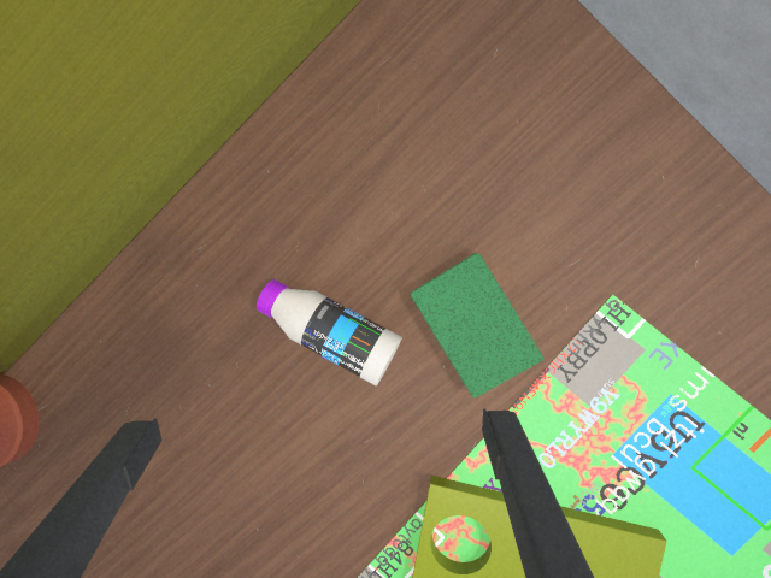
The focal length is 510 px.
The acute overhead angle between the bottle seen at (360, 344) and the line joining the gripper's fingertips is 29 degrees.
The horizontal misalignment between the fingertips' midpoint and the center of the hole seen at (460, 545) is 19.5 cm.
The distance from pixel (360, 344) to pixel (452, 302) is 8.0 cm.
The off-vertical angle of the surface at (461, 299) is 90 degrees.
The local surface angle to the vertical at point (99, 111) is 0 degrees.
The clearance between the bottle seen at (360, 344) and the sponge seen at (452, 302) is 2.4 cm.
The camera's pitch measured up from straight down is 10 degrees.
